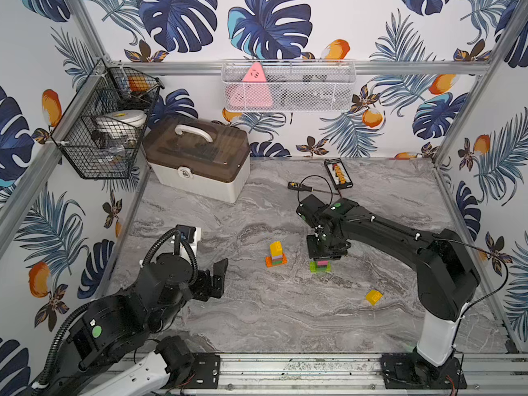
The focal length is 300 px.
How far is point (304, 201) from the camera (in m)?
0.75
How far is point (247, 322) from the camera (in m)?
0.84
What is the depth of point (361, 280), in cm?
91.4
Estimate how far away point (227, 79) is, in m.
0.97
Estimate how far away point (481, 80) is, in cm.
96.6
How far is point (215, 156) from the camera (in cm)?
102.0
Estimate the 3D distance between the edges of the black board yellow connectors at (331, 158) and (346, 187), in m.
0.14
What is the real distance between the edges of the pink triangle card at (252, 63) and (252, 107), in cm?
12.6
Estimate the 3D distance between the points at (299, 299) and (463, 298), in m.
0.47
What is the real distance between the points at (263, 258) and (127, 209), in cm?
55.8
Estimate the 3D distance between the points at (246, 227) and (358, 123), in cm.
56.6
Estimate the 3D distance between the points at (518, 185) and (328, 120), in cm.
61.6
